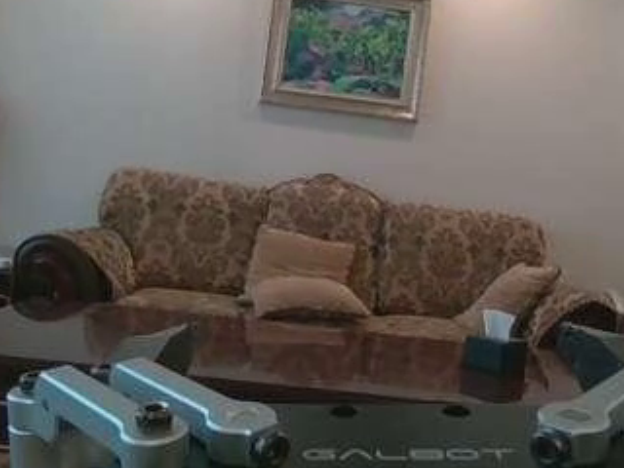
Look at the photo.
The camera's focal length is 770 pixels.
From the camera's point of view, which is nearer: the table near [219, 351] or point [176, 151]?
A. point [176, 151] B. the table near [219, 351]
B. the table near [219, 351]
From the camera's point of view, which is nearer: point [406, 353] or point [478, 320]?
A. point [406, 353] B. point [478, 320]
A. point [406, 353]
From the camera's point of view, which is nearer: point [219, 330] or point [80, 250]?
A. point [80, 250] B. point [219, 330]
B. point [219, 330]
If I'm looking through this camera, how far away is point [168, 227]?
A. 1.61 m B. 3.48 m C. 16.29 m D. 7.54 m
B. 3.48 m
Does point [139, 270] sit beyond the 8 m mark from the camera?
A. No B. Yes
A. No
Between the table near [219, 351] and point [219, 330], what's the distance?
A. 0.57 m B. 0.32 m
B. 0.32 m
